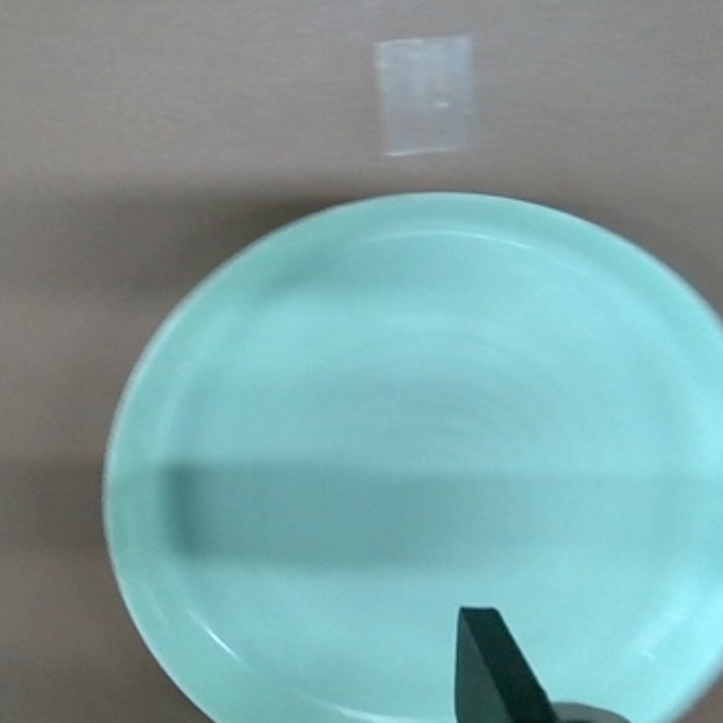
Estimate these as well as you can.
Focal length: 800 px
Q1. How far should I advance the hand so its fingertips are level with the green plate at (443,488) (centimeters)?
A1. The forward offset of the green plate at (443,488) from the gripper's fingertips along the tool axis is 7 cm.

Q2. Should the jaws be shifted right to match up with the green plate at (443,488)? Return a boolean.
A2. True

